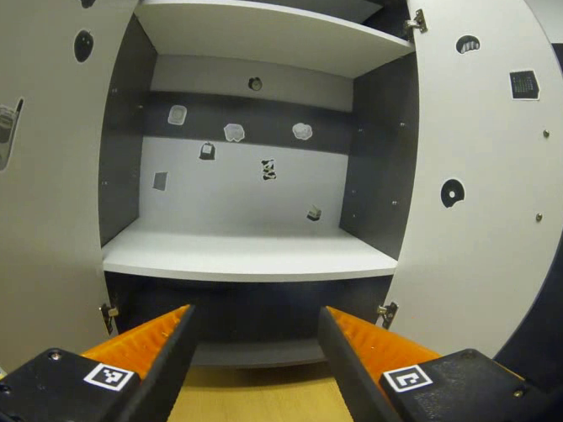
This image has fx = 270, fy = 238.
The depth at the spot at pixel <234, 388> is 39 cm.
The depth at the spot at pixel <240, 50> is 47 cm.
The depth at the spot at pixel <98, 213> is 31 cm.
